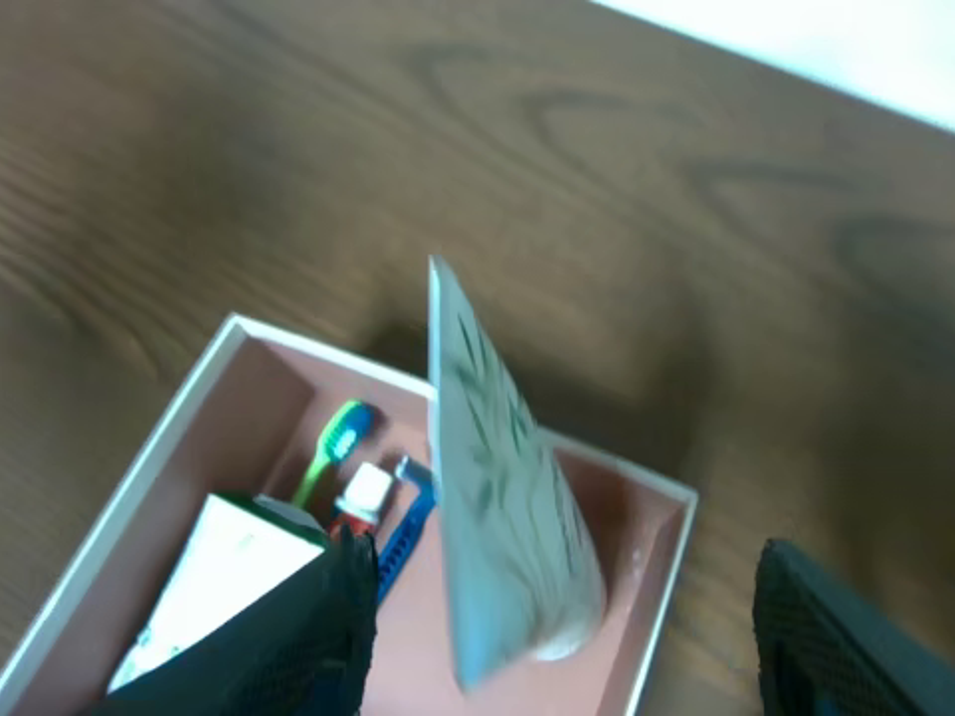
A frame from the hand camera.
Right now, the green toothbrush seen at column 351, row 426 is 23 cm from the gripper tips.
